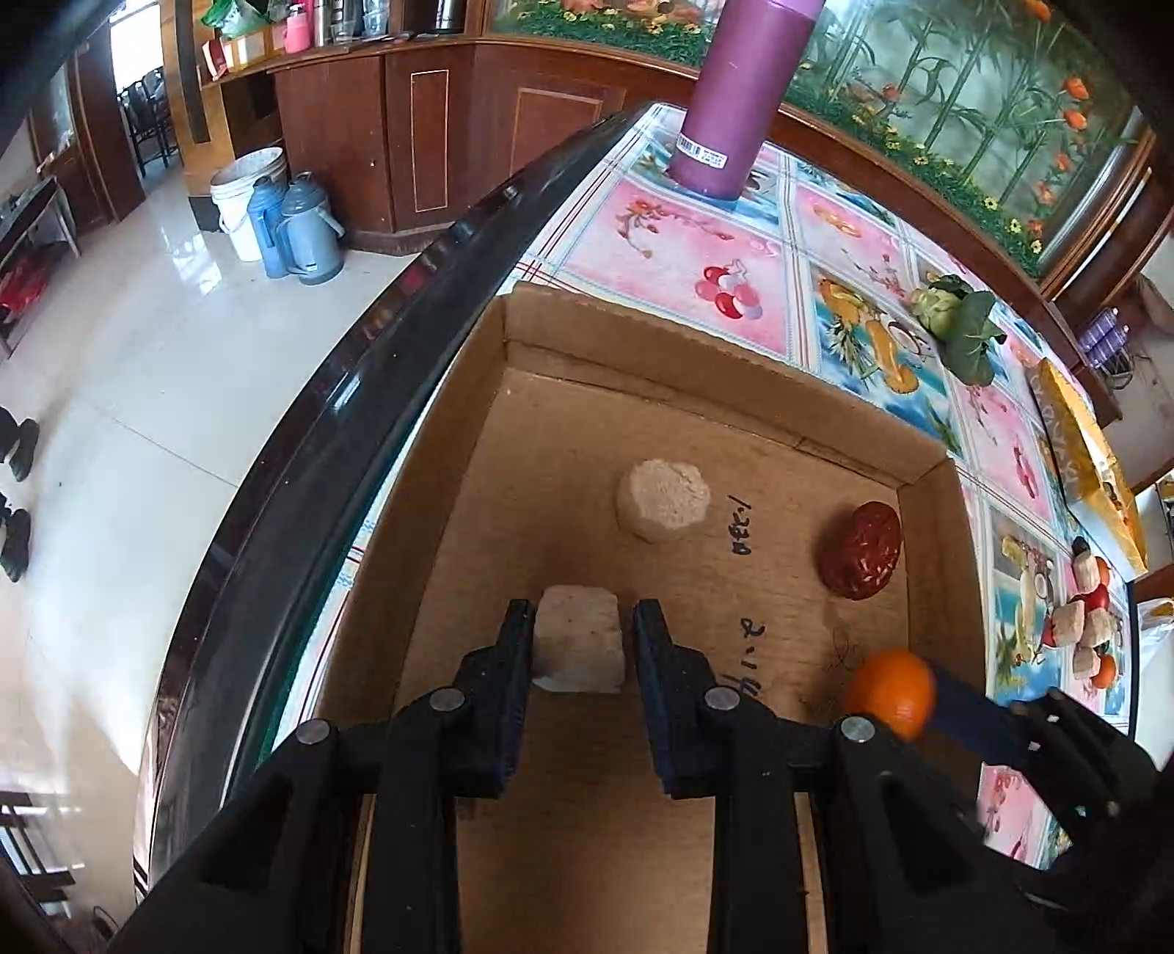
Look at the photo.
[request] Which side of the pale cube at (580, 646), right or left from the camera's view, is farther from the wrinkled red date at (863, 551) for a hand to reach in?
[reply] left
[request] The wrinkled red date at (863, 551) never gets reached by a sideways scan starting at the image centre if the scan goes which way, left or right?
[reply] left
